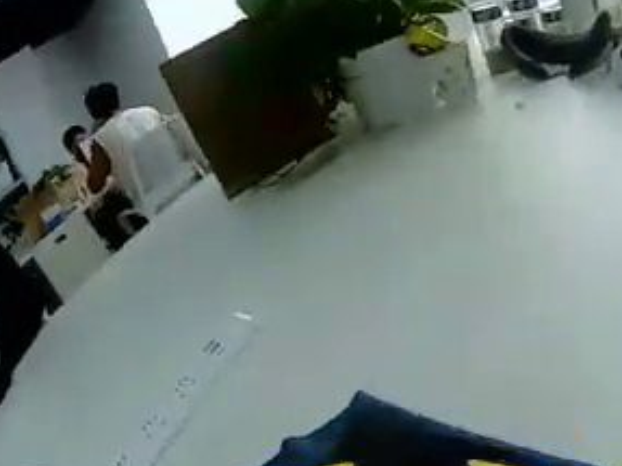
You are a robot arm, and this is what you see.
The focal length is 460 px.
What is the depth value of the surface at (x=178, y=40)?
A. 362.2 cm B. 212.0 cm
A. 362.2 cm
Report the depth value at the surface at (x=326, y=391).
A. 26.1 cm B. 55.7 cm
A. 26.1 cm
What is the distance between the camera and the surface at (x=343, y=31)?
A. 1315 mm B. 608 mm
B. 608 mm
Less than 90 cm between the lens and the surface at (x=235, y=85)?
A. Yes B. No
A. Yes
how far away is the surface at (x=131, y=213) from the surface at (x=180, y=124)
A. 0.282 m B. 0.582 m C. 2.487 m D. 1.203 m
B. 0.582 m
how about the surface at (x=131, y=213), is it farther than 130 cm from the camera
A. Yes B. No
A. Yes
